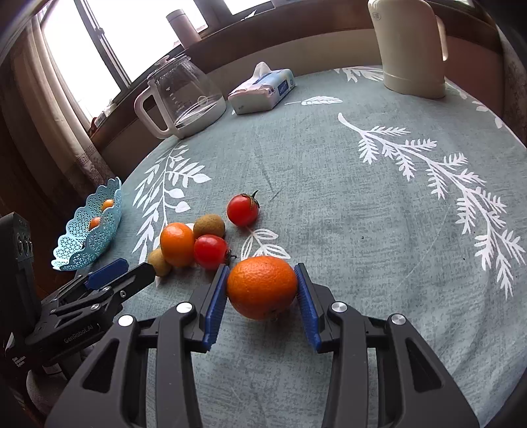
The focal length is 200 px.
is the orange fruit at pixel (x=260, y=284) thinner than 6.7 centimetres across
Yes or no?
Yes.

